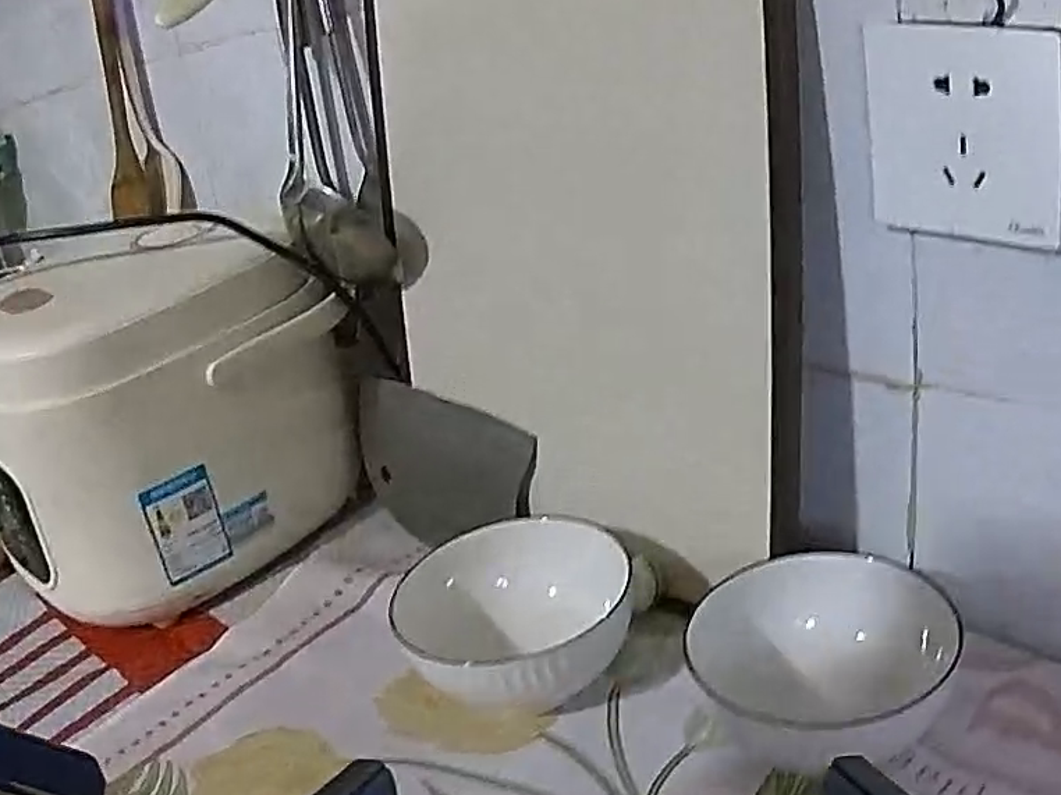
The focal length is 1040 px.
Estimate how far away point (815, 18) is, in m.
0.401
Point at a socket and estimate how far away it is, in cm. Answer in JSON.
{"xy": [964, 106], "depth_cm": 37.5}
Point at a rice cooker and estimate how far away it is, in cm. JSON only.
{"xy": [159, 408], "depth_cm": 54.7}
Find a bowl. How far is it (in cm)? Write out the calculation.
Location: (824, 653)
Endpoints: (696, 681), (959, 636)
Size in the image = √((959 - 696)² + (681 - 636)²) = 267 px
Actual size ≈ 11.5 cm
Depth = focal length × actual size / size in the image = 1040 × 11.5 / 267 = 44.8 cm
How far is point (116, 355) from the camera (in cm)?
52.2
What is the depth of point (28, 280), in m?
0.589
